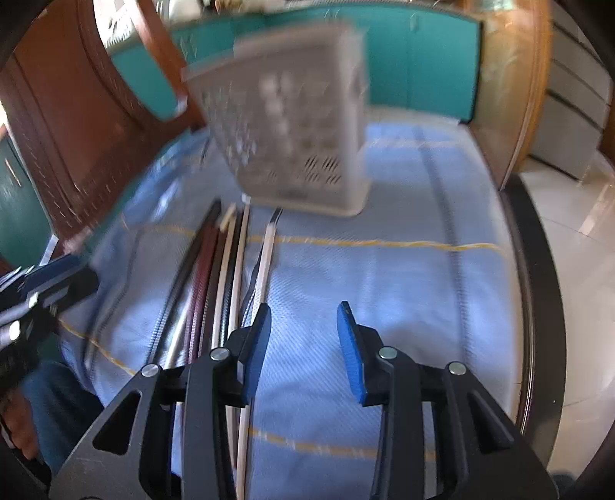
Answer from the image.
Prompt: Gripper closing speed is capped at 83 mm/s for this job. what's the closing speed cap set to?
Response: The gripper closing speed is capped at 83 mm/s.

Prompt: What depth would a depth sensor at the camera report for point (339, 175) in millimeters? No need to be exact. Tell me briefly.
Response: Roughly 177 mm.

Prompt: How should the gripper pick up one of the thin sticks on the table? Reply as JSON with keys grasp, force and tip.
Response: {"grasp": "pinch across the stick near its middle", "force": "light", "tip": "separate it from its neighbours before lifting"}

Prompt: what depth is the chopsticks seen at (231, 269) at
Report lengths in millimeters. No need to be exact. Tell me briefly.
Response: 196 mm from the camera.

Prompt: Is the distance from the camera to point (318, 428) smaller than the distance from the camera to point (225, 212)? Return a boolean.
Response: true

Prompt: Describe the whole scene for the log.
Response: A gripper points at a table covered in blue cloth with yellowish lines. A group of thin light and dark sticks lies on the left side, with a pale perforated container behind them. A wooden chair and teal cabinets are in the background.

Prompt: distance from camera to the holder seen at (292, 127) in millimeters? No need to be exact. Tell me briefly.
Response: Close to 154 mm.

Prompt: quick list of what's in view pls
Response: Thin sticks, perforated container, cloth-covered table, wooden chair, teal cabinets, gripper fingers.

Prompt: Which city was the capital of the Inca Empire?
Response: Cusco was the capital of the Inca Empire.

